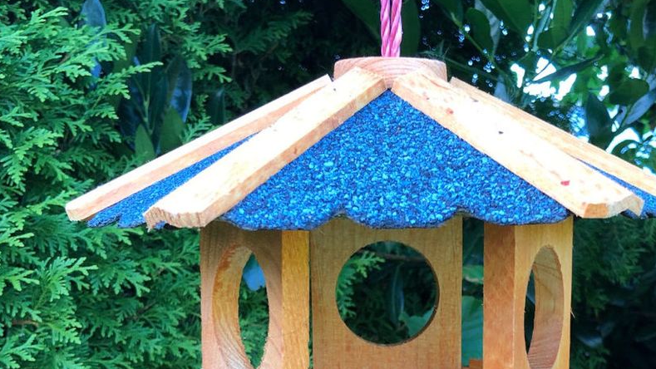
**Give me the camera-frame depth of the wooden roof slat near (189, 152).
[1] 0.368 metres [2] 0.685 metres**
[2] 0.685 metres

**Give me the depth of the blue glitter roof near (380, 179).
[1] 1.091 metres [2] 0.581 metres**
[2] 0.581 metres

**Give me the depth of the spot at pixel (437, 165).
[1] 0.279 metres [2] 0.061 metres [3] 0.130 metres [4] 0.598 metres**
[4] 0.598 metres

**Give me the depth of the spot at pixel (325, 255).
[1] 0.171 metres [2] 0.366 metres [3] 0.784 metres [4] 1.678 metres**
[3] 0.784 metres

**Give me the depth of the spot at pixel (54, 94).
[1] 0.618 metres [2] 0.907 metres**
[2] 0.907 metres

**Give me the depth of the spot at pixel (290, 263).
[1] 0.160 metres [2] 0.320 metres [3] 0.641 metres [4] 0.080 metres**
[3] 0.641 metres

